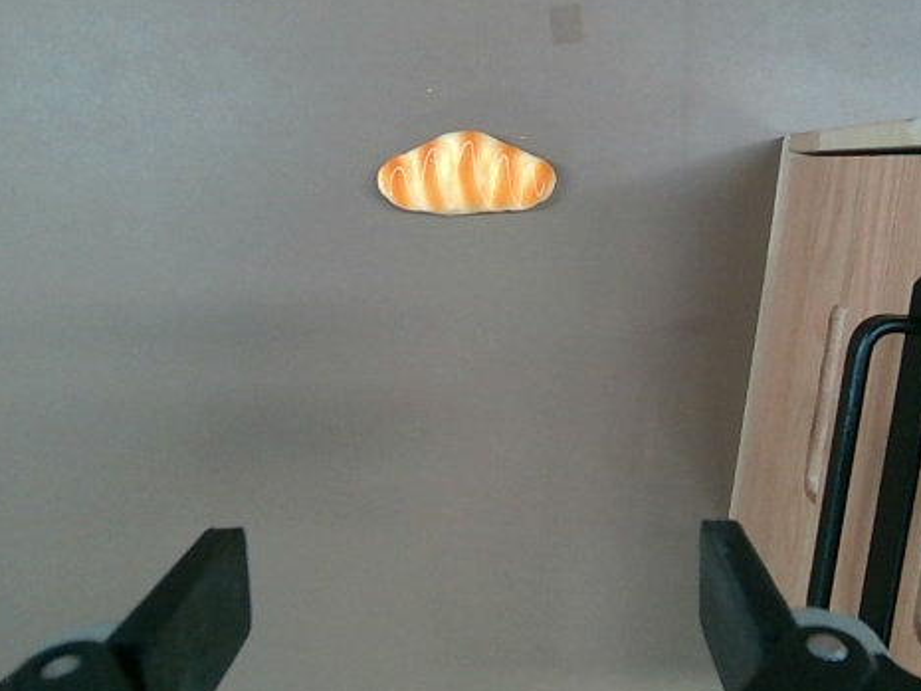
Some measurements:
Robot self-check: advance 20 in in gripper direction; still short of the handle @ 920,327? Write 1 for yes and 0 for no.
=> 0
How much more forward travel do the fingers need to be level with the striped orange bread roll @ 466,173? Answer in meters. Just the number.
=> 0.428
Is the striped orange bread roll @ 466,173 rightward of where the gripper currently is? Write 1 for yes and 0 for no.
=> 0
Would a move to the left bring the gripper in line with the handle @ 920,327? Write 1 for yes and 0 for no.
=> 0
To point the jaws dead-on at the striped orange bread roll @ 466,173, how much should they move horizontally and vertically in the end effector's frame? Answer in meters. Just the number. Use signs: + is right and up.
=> (-0.031, 0.044)
